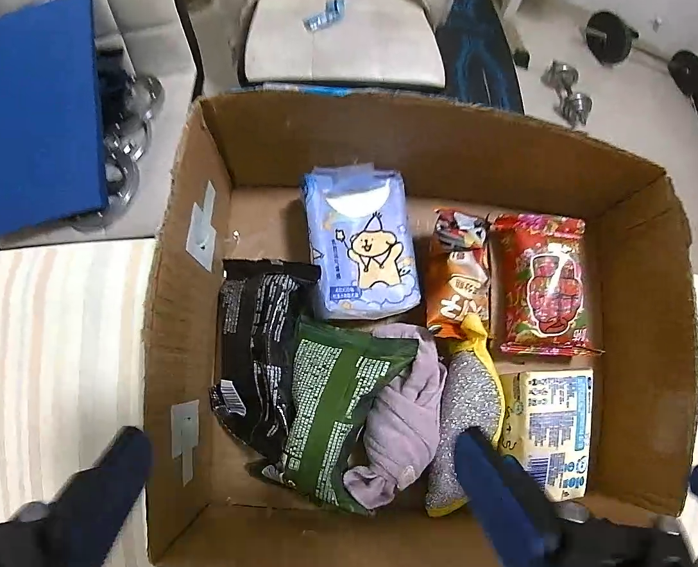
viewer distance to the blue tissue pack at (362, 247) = 25.4 centimeters
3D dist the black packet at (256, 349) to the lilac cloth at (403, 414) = 9.5 centimeters
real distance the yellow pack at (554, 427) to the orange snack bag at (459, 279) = 11.6 centimeters
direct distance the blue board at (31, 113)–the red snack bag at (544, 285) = 75.7 centimeters
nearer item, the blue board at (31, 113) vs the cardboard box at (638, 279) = The cardboard box
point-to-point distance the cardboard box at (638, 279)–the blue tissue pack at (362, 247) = 22.4 centimeters
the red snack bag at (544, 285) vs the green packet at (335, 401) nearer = The green packet
